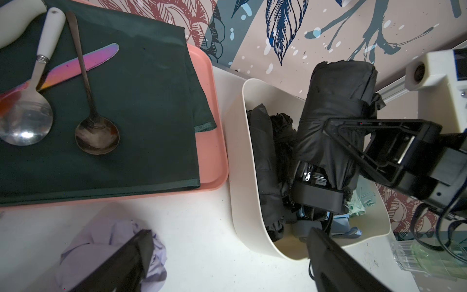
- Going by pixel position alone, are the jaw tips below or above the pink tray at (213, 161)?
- In the photo, the jaw tips are below the pink tray at (213, 161).
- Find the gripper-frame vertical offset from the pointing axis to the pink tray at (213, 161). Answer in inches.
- Move 2.1 in down.
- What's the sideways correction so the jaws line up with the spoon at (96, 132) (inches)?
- Should be 5.8 in left.
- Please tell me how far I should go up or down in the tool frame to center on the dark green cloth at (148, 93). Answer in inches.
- Move the gripper 1.6 in up.
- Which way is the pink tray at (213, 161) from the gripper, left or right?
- Left, that's it.
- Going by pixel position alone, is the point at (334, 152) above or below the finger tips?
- The point at (334, 152) appears above the finger tips in the image.
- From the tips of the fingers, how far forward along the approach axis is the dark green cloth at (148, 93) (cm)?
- 18.1 cm or so.
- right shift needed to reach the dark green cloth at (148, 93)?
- no
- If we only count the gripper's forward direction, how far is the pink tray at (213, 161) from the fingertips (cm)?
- 15.6 cm from the fingertips.
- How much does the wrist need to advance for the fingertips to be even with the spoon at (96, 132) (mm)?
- About 102 mm.
